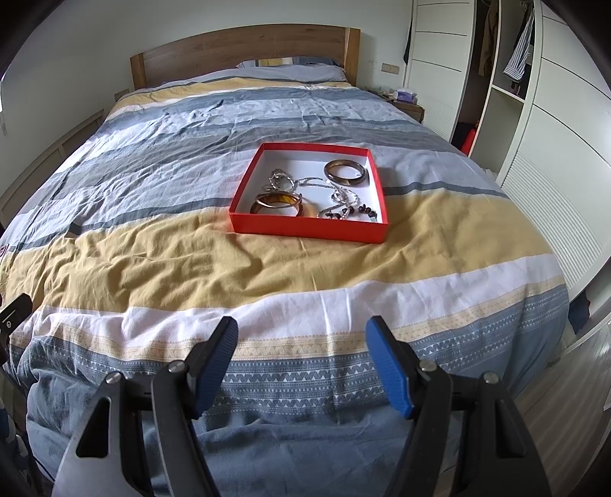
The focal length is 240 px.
Comparing point 210,118 and the red box near 307,228, the smaller distance from the camera belongs to the red box near 307,228.
Of point 174,315 and point 354,101, the one in front from the camera's view is point 174,315.
Seen from the camera, point 252,362 lies at a depth of 0.181 m.
The scene depth at point 176,390 is 0.059 m.
Point 416,242 appears at a camera distance of 0.291 m.
Along the camera's viewing axis, point 213,303 is 0.231 m out.
The estimated distance from point 252,362 to the red box near 307,228 is 0.173 m.
